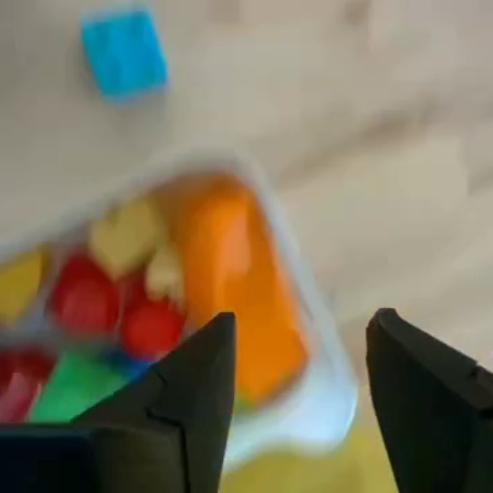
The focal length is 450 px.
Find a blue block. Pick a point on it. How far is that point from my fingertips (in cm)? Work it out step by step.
Where the fingertips would meet: pixel (301, 328), depth: about 11.0 cm
Blue block: pixel (121, 39), depth: about 19.6 cm
Forward = object depth - fingertip depth = 19.6 - 11.0 = 8.6 cm
Right of the fingertips: about -7.2 cm
Down from the fingertips: about -11.3 cm
Straight-line distance = sqrt(forward^2 + right^2 + down^2) = sqrt(8.6^2 + (-7.2)^2 + (-11.3)^2) = 15.9 cm
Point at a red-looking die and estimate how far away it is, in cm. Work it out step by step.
Position in the image: (84, 299)
Opposite edges: (59, 274), (113, 328)
Apparent size = sqrt((113 - 59)^2 + (328 - 274)^2) = 76 px
True size: about 3.5 cm
Distance = focal length * true size / apparent size = 450 * 3.5 / 76 = 20.7 cm
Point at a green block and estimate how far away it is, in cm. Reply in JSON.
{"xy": [84, 381], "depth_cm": 19.9}
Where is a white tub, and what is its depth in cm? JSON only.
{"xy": [303, 422], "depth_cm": 21.0}
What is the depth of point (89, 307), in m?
0.195
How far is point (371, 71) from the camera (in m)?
0.256
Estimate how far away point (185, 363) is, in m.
0.076
